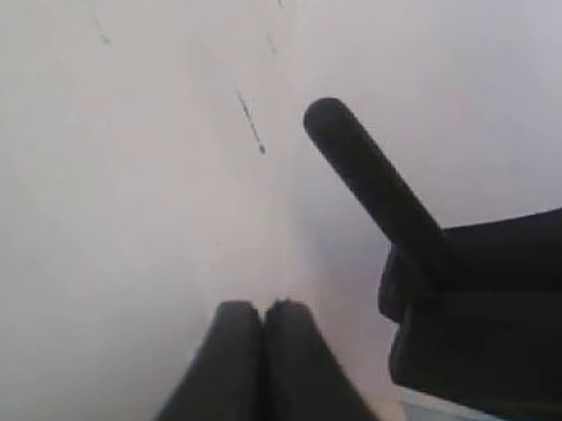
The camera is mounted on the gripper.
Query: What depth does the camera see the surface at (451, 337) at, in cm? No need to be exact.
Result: 15 centimeters
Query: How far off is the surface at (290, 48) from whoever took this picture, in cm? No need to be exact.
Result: 19 centimeters
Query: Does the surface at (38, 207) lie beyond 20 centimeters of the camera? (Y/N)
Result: N
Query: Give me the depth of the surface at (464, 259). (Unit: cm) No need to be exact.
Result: 15 centimeters
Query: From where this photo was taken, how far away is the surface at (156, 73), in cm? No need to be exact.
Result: 16 centimeters
